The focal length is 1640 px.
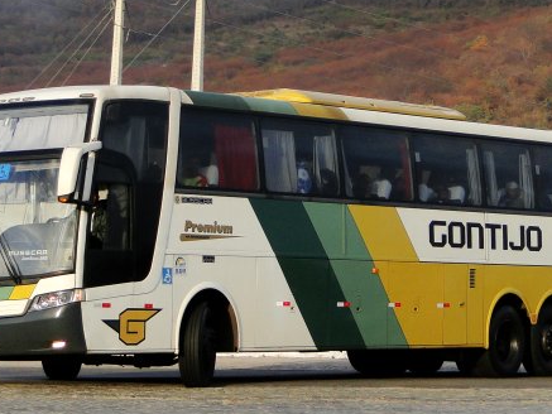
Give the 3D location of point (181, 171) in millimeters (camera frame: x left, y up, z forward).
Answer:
(1093, 415, 18863)

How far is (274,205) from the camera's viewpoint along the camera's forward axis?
20.0 m

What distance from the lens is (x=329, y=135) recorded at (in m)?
21.1

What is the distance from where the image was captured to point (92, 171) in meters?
17.8

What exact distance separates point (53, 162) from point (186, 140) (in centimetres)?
169

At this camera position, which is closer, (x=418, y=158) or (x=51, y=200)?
(x=51, y=200)

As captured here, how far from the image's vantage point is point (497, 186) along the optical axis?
23522mm

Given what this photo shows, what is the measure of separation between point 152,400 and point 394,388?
405cm

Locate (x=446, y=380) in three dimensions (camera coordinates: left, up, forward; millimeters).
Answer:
(-2341, -2384, 22517)

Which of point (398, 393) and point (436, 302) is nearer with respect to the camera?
point (398, 393)

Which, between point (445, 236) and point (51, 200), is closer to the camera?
point (51, 200)

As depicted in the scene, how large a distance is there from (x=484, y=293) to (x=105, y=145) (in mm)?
7360

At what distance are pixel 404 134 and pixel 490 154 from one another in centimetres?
181

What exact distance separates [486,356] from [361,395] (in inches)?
258

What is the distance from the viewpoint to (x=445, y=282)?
22.7 metres

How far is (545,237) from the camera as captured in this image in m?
24.2

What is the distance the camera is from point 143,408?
15.0 meters

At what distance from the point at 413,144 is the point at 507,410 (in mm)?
7739

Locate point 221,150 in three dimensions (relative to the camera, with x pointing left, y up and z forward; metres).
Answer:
(0.65, 0.67, 19.44)

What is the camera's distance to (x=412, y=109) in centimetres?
2298

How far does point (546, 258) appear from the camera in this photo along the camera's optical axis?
24.3 metres
